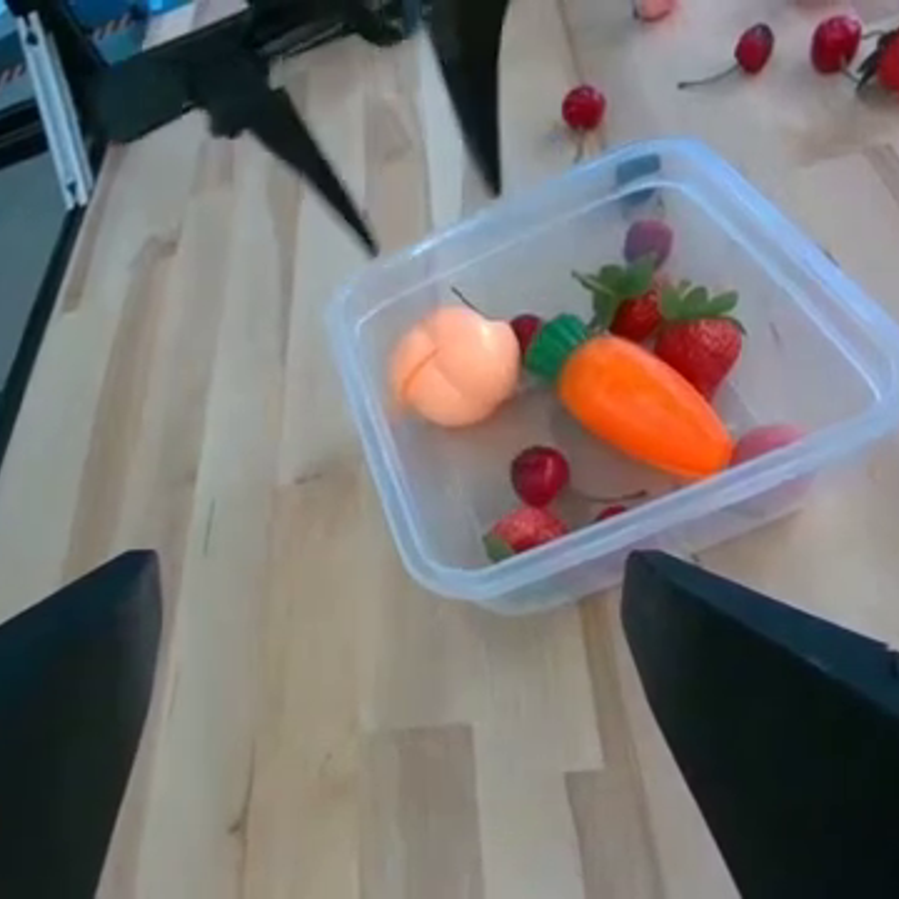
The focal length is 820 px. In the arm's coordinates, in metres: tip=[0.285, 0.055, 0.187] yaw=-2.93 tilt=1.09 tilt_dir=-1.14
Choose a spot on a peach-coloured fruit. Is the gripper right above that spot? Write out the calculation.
Peach-coloured fruit: at (455, 368)
Going straight down, the gripper lands at: (618, 881)
Error right in the image ≈ -0.020 m
Error up in the image ≈ 0.184 m
Image right, in the arm's axes = (cos(yaw), sin(yaw)) = (cos(-2.93), sin(-2.93)) = (-0.978, -0.210)
Image up, in the arm's axes = (-sin(yaw), cos(yaw)) = (0.210, -0.978)
Move = error right × image right + error up × image up = -0.020 × (-0.978, -0.210) + 0.184 × (0.210, -0.978) = (0.058, -0.176) m
Target = tip + move = (0.285, 0.055) + (0.058, -0.176) = (0.343, -0.121) m
Length of the move = √(0.058² + (-0.176)²) = 0.185 m
Lined up (within 0.02 m)? 0.185 ≥ 0.02, so no
